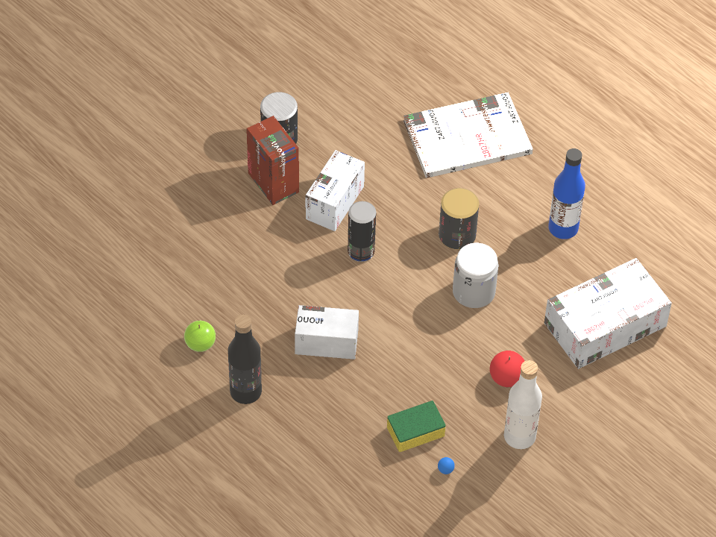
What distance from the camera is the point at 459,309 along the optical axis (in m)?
4.53

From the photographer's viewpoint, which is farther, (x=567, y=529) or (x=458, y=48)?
(x=458, y=48)

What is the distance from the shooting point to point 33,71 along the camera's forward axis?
4.86m

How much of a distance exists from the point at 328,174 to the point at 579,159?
505 millimetres

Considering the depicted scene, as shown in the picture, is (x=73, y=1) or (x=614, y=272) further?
(x=73, y=1)

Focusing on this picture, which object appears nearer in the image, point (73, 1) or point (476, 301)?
point (476, 301)

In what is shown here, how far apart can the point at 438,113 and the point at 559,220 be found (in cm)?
38.0

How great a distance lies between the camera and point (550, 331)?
449.9 centimetres

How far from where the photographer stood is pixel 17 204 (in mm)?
4655

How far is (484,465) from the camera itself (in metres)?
4.32

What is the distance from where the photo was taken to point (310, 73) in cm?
486.6

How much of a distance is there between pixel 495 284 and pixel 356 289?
0.27m

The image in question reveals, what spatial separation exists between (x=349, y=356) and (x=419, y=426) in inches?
8.63

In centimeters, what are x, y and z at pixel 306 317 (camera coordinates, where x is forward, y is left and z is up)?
(442.4, 9.6, -9.2)

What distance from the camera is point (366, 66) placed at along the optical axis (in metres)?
4.88

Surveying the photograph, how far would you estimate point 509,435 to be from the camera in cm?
432.3

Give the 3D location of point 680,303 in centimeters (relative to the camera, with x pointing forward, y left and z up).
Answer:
(454.2, -62.5, -6.9)
